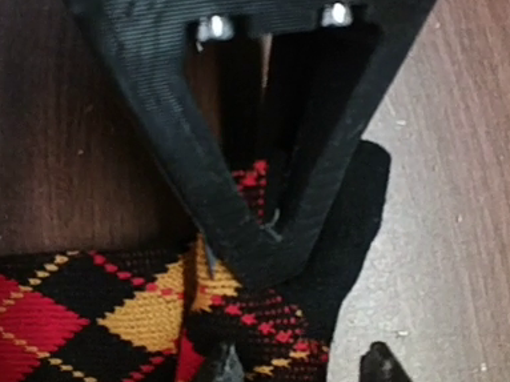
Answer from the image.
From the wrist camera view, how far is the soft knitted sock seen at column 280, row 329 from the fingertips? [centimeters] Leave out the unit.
1.0
